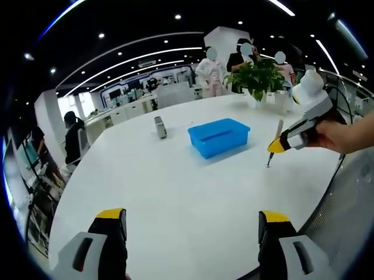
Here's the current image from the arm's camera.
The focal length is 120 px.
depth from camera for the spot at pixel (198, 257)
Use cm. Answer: 13.7 centimetres
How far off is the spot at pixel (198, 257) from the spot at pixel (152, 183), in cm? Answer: 20.7 centimetres
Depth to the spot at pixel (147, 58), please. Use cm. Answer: 372.9 centimetres
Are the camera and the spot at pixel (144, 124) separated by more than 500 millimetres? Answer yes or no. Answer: yes
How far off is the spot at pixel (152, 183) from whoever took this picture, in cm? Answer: 29.1 centimetres
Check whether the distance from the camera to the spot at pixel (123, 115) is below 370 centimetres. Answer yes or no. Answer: yes
